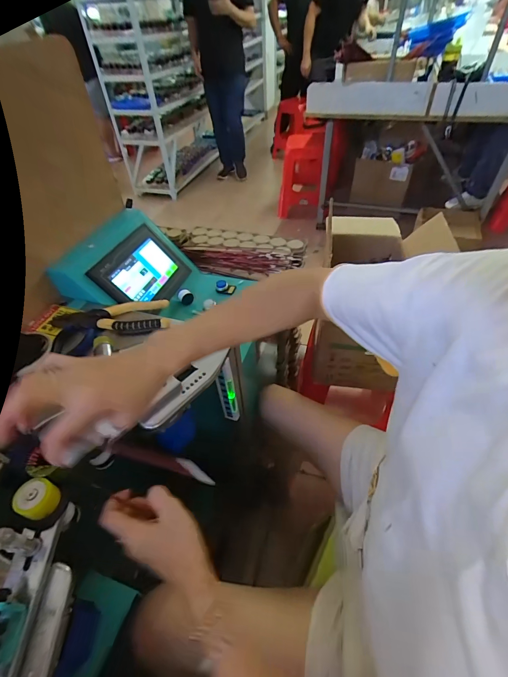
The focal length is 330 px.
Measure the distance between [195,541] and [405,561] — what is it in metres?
0.208

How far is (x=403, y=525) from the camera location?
0.951 ft

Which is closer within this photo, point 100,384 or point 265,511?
point 100,384

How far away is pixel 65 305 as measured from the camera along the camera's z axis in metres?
0.625

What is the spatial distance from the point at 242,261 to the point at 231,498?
73.8cm

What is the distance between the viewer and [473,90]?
4.584 ft

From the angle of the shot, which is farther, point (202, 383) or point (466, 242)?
point (466, 242)

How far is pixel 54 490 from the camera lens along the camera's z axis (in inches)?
13.55

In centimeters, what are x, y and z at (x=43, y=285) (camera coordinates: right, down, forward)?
(-38.5, -9.7, 59.6)

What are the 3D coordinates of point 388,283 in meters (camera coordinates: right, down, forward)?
(0.129, -0.052, 0.311)

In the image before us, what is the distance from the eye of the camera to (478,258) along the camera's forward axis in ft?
0.802

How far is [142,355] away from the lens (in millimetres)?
343

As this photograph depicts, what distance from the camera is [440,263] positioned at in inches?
10.83

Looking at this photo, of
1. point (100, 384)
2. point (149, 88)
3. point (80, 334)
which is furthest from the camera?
point (149, 88)

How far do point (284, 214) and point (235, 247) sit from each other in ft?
6.443

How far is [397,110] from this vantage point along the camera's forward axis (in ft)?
5.309

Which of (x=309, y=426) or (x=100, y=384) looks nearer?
(x=100, y=384)

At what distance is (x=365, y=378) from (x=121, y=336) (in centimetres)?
54.5

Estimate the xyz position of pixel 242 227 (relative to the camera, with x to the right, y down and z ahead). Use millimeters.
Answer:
(-104, -964, 2818)

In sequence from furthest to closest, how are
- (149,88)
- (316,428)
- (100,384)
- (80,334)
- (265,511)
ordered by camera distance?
(149,88)
(265,511)
(316,428)
(80,334)
(100,384)

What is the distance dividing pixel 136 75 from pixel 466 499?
9.587 feet

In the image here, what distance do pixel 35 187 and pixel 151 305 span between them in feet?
0.932

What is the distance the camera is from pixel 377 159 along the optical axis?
2227 millimetres
